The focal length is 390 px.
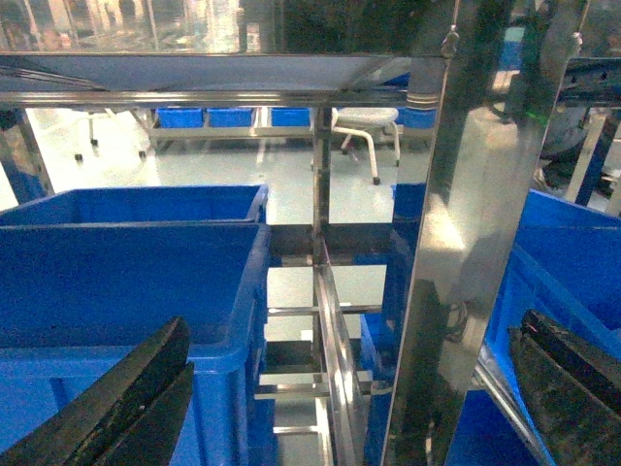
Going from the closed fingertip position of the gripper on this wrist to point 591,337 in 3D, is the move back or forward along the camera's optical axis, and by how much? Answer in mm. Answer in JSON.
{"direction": "forward", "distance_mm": 236}

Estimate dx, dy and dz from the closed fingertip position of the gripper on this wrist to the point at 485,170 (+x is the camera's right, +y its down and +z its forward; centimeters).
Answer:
(4.6, -4.7, 3.0)

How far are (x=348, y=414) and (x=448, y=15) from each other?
0.468 meters

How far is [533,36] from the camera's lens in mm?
110

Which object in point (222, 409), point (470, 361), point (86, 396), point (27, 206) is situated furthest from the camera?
point (27, 206)

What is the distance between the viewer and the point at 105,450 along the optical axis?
0.068 metres

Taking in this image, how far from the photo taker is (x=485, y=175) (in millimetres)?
131

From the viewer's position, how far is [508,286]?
47.7 centimetres

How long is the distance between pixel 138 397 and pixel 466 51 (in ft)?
0.394

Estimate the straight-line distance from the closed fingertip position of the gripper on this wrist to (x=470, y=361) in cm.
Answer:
9.8

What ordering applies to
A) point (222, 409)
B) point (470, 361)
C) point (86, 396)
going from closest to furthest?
1. point (86, 396)
2. point (470, 361)
3. point (222, 409)

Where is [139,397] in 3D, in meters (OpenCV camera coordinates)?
(-0.035, 0.030, 0.076)

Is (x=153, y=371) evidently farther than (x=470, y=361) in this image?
No

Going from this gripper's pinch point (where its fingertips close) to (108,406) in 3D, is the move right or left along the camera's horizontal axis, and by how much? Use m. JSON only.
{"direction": "left", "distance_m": 0.046}

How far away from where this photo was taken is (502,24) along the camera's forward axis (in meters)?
0.109

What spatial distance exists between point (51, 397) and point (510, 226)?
0.326 metres

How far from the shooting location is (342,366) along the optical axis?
570mm

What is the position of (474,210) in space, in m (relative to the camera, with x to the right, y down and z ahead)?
(0.054, -0.011, 0.137)

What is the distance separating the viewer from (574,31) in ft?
0.362

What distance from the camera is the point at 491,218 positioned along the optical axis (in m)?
0.139

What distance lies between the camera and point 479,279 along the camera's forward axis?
151 mm

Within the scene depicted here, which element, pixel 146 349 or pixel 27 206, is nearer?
pixel 146 349

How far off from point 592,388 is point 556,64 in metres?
0.091

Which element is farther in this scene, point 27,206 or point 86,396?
point 27,206

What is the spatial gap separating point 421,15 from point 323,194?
834 millimetres

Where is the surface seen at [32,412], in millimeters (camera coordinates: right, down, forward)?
(-217, 129, 296)
